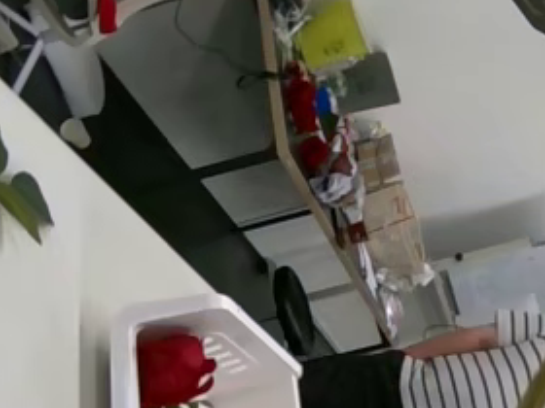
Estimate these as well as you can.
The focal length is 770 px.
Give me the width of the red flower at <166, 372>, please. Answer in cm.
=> 7 centimetres
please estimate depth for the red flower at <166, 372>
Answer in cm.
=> 68 centimetres
